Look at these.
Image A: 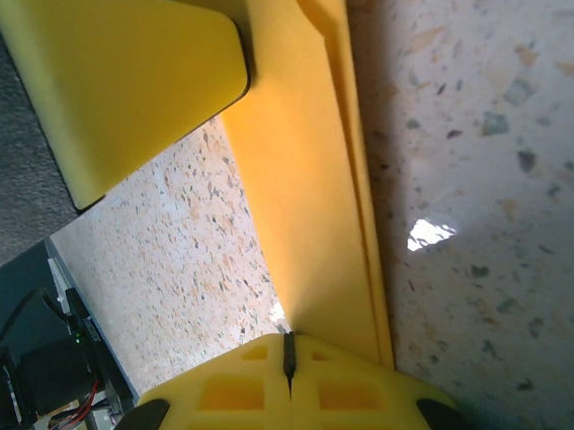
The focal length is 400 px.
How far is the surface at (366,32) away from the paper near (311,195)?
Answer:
2.9 cm
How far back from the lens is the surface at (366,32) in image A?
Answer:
5.8 cm
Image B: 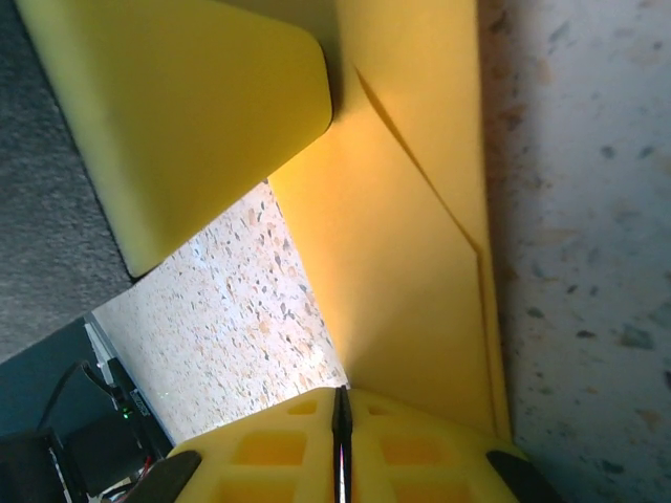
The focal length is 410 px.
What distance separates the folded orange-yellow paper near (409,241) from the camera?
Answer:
6.6 cm
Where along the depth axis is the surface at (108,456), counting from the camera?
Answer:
37.0 cm
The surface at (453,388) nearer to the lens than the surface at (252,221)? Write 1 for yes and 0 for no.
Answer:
1
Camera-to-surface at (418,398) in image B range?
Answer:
7.7 cm
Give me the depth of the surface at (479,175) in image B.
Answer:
5.4 cm
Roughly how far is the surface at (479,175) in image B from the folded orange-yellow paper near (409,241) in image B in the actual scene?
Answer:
1.6 cm
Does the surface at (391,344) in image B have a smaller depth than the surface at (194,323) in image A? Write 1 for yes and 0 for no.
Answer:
1
